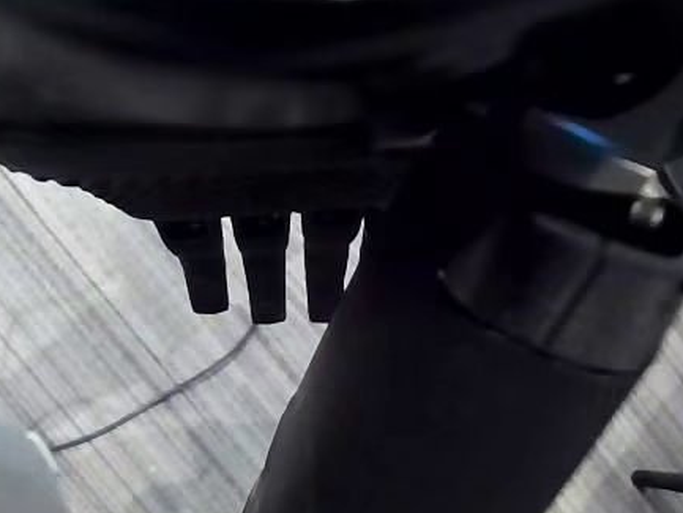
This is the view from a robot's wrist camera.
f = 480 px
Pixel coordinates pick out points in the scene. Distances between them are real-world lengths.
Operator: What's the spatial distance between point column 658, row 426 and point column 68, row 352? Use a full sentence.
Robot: Between point column 658, row 426 and point column 68, row 352, the distance is 921 millimetres.
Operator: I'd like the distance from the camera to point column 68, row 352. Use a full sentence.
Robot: Point column 68, row 352 sits 549 millimetres from the camera.
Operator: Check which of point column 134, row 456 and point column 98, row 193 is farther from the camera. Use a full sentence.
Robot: Between point column 134, row 456 and point column 98, row 193, the object deeper in the scene is point column 134, row 456.
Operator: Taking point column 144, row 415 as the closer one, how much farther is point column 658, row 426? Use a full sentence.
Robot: The depth of point column 658, row 426 exceeds that of point column 144, row 415 by 247 millimetres.
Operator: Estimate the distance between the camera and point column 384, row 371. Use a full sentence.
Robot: The distance from the camera to point column 384, row 371 is 61 millimetres.
